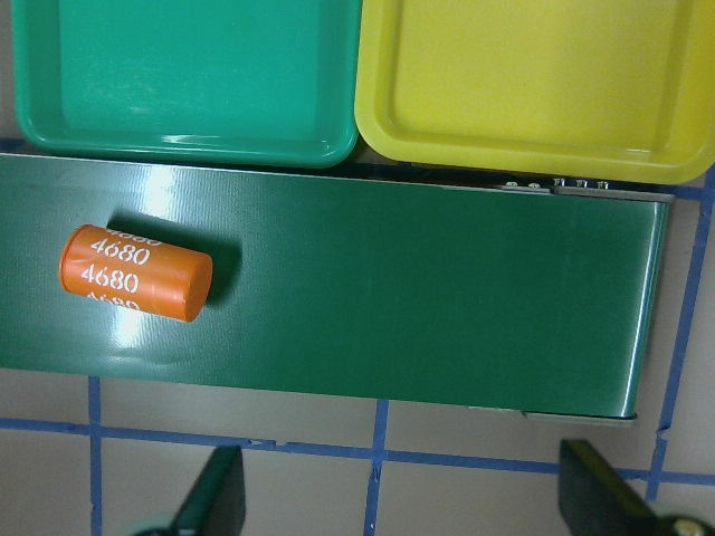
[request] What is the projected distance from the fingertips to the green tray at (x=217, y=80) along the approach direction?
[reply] 256 mm
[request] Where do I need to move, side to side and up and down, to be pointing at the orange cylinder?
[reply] left 164 mm and up 39 mm
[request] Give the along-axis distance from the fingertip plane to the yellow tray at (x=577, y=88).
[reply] 250 mm
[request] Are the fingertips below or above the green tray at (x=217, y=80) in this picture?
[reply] below
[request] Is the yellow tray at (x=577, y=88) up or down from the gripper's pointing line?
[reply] up
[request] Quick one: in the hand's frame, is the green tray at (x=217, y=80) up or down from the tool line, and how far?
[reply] up 173 mm
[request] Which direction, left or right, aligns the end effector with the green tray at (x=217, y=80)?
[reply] left
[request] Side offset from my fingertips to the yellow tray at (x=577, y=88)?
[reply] right 150 mm
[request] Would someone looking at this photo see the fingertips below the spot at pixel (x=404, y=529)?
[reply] no
